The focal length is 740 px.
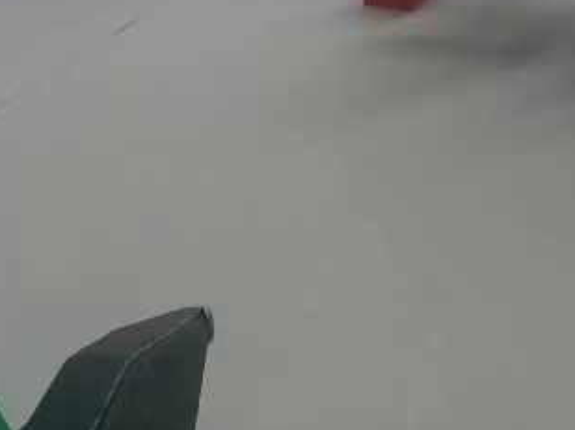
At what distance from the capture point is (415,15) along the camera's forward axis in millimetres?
390

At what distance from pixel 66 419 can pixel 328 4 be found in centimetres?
37.2

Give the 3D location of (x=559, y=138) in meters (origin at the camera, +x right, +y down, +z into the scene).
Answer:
(0.109, -0.031, 0.287)

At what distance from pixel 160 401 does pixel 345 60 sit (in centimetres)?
29.6

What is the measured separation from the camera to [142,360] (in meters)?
0.08

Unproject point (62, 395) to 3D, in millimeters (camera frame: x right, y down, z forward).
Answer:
(-21, 17, 71)

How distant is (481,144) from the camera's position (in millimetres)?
290

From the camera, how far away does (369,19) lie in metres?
0.39

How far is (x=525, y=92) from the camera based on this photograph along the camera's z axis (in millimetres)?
317

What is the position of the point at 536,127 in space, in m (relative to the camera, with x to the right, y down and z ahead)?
(0.102, -0.036, 0.295)

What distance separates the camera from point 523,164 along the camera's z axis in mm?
275

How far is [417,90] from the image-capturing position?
328 millimetres

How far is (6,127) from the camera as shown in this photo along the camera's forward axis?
0.35 m

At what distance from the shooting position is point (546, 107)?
1.002 feet

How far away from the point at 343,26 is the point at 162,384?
33.0cm
